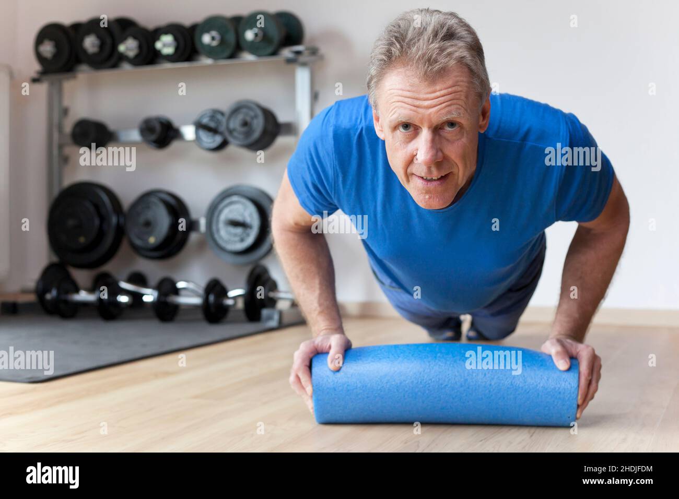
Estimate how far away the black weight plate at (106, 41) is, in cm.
370.1
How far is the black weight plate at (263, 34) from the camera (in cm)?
337.5
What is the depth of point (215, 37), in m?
3.471
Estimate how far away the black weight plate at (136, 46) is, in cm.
363.3
